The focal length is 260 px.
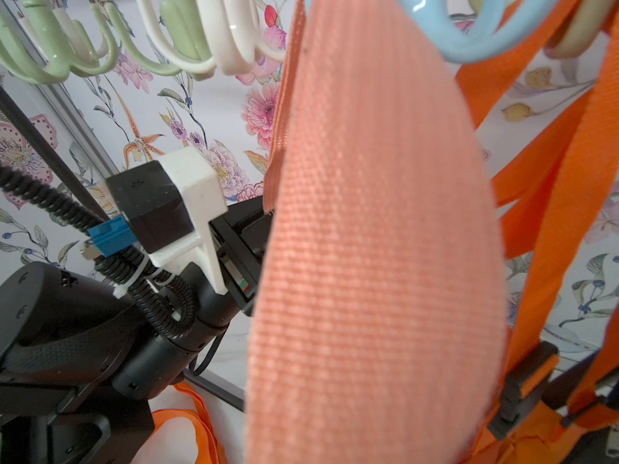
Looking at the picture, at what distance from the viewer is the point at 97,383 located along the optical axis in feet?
0.516

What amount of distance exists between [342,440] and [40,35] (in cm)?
27.5

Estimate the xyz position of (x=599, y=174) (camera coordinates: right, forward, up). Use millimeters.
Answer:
(123, 108, 23)

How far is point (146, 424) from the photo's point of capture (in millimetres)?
191

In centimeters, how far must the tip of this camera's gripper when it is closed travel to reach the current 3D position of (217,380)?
45.3

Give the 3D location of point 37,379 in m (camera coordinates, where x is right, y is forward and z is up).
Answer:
(-0.134, 0.131, -0.068)

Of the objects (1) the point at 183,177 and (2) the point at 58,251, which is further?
(2) the point at 58,251

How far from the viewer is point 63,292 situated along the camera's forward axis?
0.142 meters

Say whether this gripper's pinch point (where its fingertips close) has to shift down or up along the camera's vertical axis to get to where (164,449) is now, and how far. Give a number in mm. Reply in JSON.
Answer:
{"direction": "down", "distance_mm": 265}

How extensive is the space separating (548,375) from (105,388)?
0.925 ft

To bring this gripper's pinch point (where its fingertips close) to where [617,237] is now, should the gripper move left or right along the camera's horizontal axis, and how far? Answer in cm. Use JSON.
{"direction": "right", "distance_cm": 36.4}

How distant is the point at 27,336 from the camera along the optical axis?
0.131m

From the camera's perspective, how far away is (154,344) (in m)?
0.176

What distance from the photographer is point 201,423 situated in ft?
1.323

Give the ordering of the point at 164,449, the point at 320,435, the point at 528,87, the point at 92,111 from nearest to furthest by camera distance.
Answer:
1. the point at 320,435
2. the point at 528,87
3. the point at 164,449
4. the point at 92,111

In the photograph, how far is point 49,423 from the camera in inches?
5.91

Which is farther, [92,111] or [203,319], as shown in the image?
[92,111]

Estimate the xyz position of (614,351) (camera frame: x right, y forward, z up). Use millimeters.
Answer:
(176, 151, -64)

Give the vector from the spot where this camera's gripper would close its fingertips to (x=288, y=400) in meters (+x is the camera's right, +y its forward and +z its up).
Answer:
(-0.005, -0.047, 0.018)

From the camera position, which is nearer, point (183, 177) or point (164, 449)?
point (183, 177)

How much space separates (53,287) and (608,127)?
26.4 cm

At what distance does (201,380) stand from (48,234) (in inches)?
18.44

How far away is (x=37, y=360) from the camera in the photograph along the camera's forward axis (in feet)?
0.421

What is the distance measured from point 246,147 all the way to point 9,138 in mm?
466

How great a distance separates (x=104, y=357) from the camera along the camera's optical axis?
150mm

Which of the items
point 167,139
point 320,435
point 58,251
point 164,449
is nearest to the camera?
point 320,435

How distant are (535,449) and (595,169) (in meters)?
0.228
